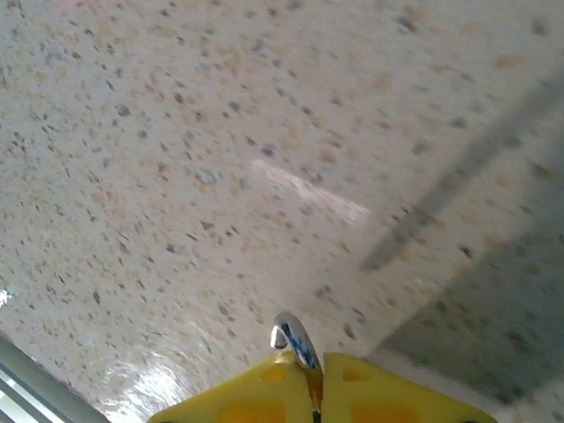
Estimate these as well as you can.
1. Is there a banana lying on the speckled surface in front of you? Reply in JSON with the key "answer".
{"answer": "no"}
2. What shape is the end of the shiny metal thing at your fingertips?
Rounded and curved
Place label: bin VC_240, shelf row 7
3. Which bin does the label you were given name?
VC_240
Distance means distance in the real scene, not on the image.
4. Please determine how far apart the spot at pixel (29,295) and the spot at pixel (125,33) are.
126 mm
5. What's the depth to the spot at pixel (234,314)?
124 mm
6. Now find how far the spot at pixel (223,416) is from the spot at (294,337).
23 mm
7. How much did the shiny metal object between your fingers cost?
I can't tell its cost from the photo.
